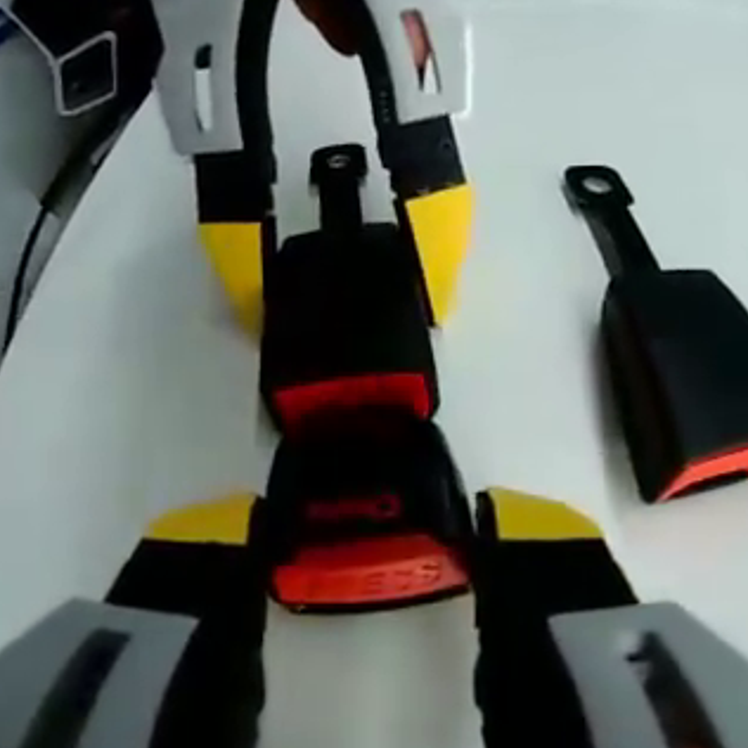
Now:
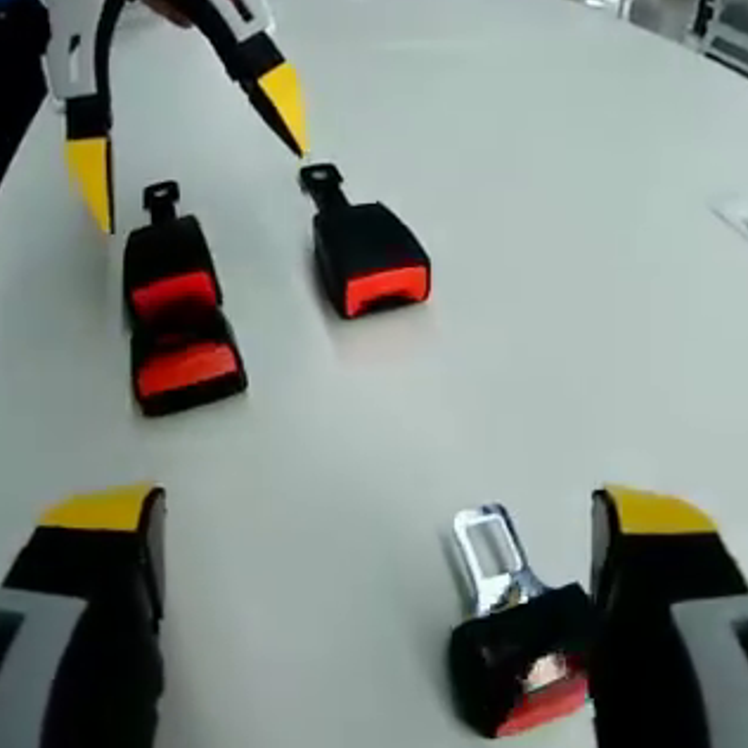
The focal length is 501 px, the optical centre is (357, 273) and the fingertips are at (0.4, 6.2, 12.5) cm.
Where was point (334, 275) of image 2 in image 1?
[651, 412]
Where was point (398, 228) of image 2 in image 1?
out of view
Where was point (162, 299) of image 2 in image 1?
[327, 402]
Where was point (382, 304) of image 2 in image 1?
[716, 481]
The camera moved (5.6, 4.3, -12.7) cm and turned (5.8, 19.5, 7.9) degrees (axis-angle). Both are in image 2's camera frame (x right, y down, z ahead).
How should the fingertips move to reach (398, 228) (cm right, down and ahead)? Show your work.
In image 1: out of view, so can't triangulate
Depth ≈ 27.0 cm
Right of the camera = (x − centre x) × depth / focal length = (398 − 357) × 27.0 / 501 = 2.2 cm
Down from the camera = (y − centre y) × depth / focal length = (228 − 273) × 27.0 / 501 = -2.4 cm
Offset = (right, down, depth) − fingertips = (2.2, -2.4, 27.0) − (0.4, 6.2, 12.5) = (1.8, -8.6, 14.5) cm
Would closing now pinch that exact spot? no
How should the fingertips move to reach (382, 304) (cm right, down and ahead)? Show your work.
In image 1: (716, 481)
Lens distortion: too large to triangulate
Depth ≈ 25.6 cm
Right of the camera = (x − centre x) × depth / focal length = (382 − 357) × 25.6 / 501 = 1.3 cm
Down from the camera = (y − centre y) × depth / focal length = (304 − 273) × 25.6 / 501 = 1.6 cm
Offset = (right, down, depth) − fingertips = (1.3, 1.6, 25.6) − (0.4, 6.2, 12.5) = (0.9, -4.6, 13.1) cm
Would closing now pinch that exact spot? no
